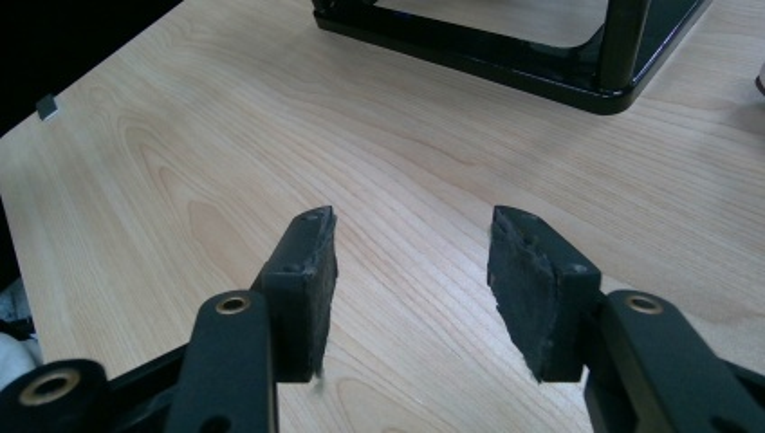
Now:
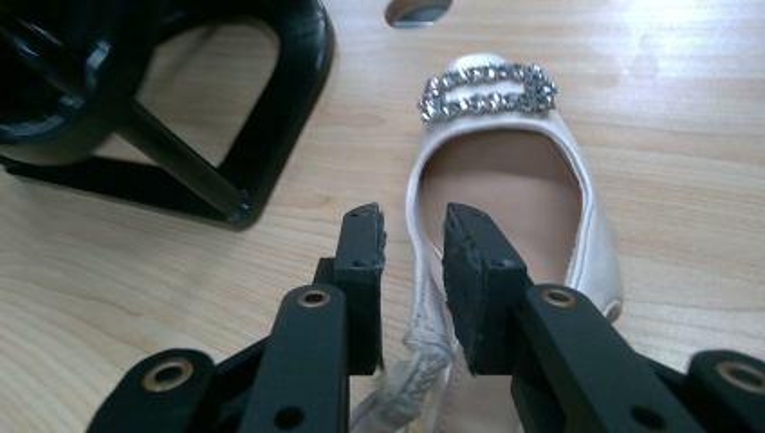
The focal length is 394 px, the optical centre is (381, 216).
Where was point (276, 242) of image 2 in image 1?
[655, 134]
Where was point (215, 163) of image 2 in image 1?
[560, 46]
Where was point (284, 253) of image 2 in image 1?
[667, 146]
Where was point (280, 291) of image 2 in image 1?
[664, 181]
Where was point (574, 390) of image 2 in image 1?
on the gripper
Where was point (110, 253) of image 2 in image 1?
[429, 104]
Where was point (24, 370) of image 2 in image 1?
[338, 182]
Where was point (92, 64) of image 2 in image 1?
out of view
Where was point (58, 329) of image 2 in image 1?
[373, 156]
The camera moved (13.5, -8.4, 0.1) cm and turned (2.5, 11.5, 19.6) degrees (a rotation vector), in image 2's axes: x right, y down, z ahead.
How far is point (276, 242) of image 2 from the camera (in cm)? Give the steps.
In image 1: (655, 134)
Lens distortion: small
Without the rotation = (655, 134) rotated by (-2.5, -11.5, -19.6) degrees = (516, 94)
Disparity in x = 516 - 276 = 240 px
Pixels from centre = 516 - 381 = 135 px
Depth = (focal length · move right - pixels from centre · move ahead) / disparity = (394 · 13.5 - 135 · 0.1) / 240 = (5319 - 13.5) / 240 = 5305.5 / 240 = 22.1 cm
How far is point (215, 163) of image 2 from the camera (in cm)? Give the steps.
In image 1: (560, 46)
Lens distortion: small
Without the rotation = (560, 46) rotated by (-2.5, -11.5, -19.6) degrees = (412, 40)
Disparity in x = 412 - 215 = 197 px
Pixels from centre = 412 - 381 = 31 px
Depth = (focal length · move right - pixels from centre · move ahead) / disparity = (394 · 13.5 - 31 · 0.1) / 197 = (5319 - 3.1) / 197 = 5315.9 / 197 = 27.0 cm
